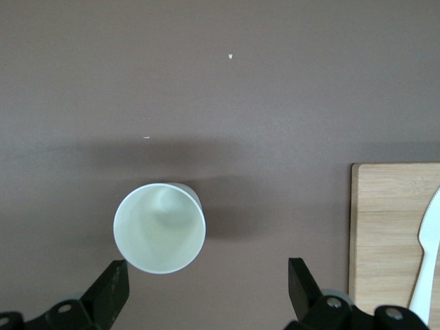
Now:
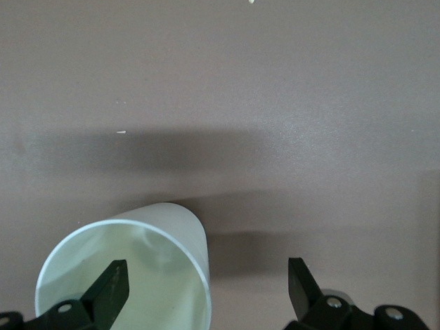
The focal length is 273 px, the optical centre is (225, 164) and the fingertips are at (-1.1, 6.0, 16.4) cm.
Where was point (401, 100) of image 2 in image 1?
[322, 120]
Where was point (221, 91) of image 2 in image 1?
[210, 112]
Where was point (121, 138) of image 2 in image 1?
[146, 141]
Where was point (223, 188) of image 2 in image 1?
[212, 174]
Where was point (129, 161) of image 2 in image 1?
[151, 156]
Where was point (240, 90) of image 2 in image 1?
[222, 112]
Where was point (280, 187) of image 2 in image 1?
[247, 173]
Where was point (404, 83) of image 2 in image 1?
[324, 109]
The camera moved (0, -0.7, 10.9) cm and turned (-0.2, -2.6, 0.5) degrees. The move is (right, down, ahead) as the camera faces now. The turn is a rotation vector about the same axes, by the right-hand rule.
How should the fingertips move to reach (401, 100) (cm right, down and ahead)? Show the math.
Match in image 1: (322, 120)
Lens distortion: small
Corrected for the turn = (322, 120) rotated by (0.2, 2.6, -0.5) degrees = (336, 117)
Shift in x = 336 - 401 = -65 px
Pixels from centre = 336 - 225 = 111 px
Depth = (focal length * move right - pixels from centre * move ahead) / shift = (273 * 0 - 111 * 10.9) / (-65) = (0 - 1209.9) / (-65) = -1209.9 / (-65) = 18.6 cm
Right of the camera = (x - centre x) * depth / focal length = (401 - 225) * 18.6 / 273 = 12.0 cm
Down from the camera = (y - centre y) * depth / focal length = (100 - 164) * 18.6 / 273 = -4.4 cm
From the fingertips = (right, down, depth) - fingertips = (12.0, -4.4, 18.6) - (-1.1, 6.0, 16.4) = (13.1, -10.4, 2.2) cm
Between the fingers? no
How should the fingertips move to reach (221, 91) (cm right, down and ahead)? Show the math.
Match in image 1: (210, 112)
Lens distortion: small
Corrected for the turn = (210, 112) rotated by (0.2, 2.6, -0.5) degrees = (222, 111)
Shift in y = 111 - 91 = 20 px
Pixels from centre = 111 - 164 = -53 px
Depth = (focal length * move down - pixels from centre * move ahead) / shift = (273 * (-0.7) - (-53) * 10.9) / 20 = (-191.1 - (-577.7)) / 20 = 386.6 / 20 = 19.3 cm
Right of the camera = (x - centre x) * depth / focal length = (221 - 225) * 19.3 / 273 = -0.3 cm
Down from the camera = (y - centre y) * depth / focal length = (91 - 164) * 19.3 / 273 = -5.2 cm
From the fingertips = (right, down, depth) - fingertips = (-0.3, -5.2, 19.3) - (-1.1, 6.0, 16.4) = (0.8, -11.2, 2.9) cm
Between the fingers? no
